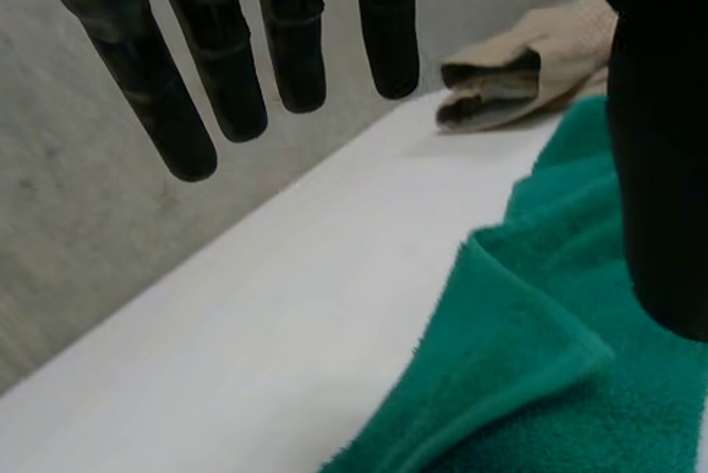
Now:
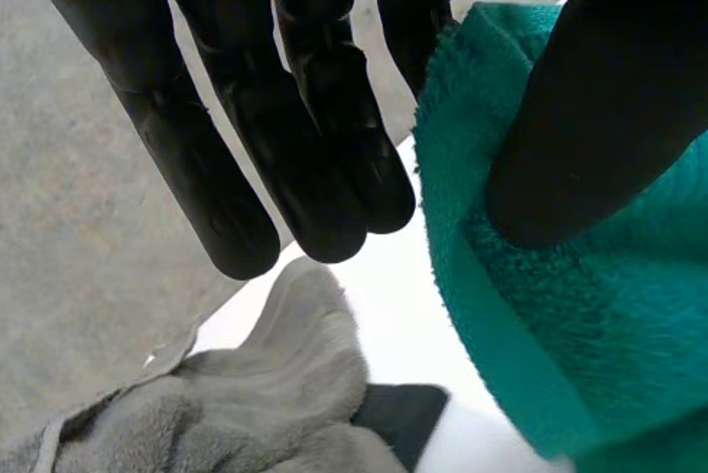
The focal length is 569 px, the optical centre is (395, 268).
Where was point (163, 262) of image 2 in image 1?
out of view
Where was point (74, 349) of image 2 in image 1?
out of view
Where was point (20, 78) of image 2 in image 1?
out of view
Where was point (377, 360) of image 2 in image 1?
out of view
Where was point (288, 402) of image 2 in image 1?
out of view
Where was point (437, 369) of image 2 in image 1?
out of view
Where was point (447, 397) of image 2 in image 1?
out of view
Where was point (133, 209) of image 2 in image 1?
out of view
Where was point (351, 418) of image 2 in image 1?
out of view
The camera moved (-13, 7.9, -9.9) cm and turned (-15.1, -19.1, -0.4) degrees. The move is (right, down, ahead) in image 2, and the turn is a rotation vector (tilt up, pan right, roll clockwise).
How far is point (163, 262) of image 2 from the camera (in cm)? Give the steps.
Match in image 1: out of view, so can't triangulate
Depth by eye ~ 64.9 cm
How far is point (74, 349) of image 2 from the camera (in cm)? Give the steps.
Match in image 1: out of view, so can't triangulate
Depth by eye ~ 62.8 cm
